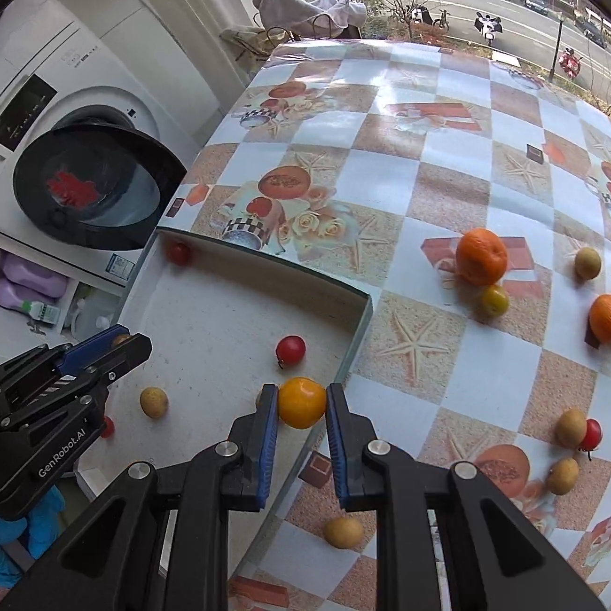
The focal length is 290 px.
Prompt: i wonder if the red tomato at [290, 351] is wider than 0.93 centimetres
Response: Yes.

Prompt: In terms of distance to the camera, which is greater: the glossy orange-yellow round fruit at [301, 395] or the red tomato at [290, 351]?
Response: The red tomato.

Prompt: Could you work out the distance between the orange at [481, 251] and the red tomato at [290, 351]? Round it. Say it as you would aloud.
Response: Fourteen centimetres.

